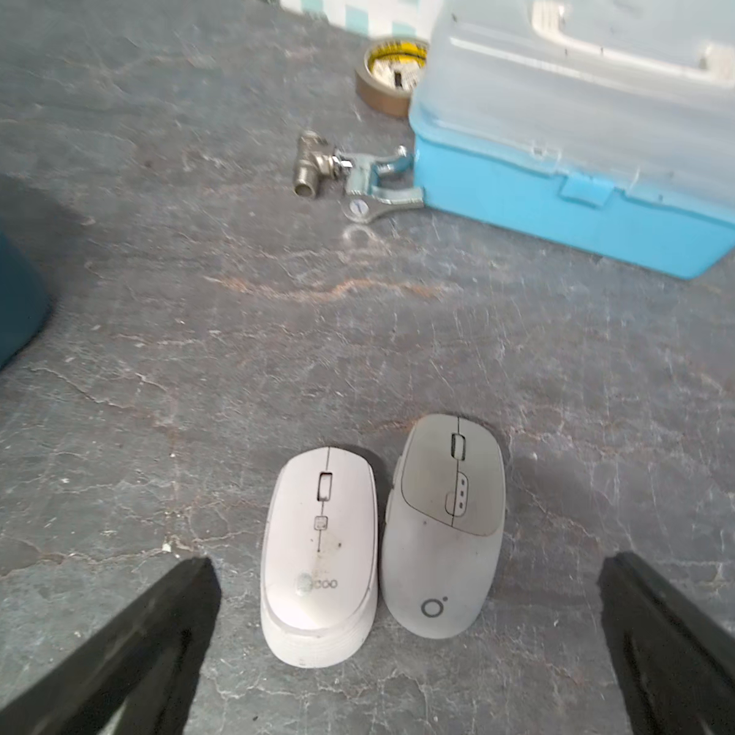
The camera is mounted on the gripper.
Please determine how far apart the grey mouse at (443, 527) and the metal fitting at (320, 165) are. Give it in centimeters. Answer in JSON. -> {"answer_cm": 28.5}
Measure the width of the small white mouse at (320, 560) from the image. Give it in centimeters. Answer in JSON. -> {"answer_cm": 5.8}
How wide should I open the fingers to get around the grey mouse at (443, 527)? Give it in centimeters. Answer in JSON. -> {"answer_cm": 6.2}
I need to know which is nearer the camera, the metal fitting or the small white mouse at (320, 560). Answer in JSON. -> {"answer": "small white mouse"}
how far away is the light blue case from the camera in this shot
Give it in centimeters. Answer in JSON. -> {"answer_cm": 30.5}
